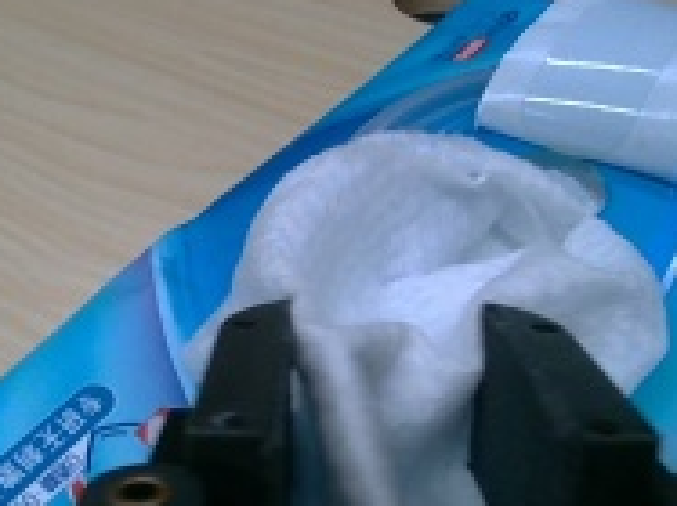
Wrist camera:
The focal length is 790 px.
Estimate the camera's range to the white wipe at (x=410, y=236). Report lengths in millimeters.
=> It's 122 mm away.
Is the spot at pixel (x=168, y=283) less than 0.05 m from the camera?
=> No
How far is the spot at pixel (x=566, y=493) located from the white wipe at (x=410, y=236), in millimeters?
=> Somewhere around 58 mm.
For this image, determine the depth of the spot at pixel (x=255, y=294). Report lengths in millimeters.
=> The spot at pixel (x=255, y=294) sits about 106 mm away.
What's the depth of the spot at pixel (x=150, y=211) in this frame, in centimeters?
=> It's about 24.2 cm away.
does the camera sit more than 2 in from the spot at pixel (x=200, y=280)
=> Yes
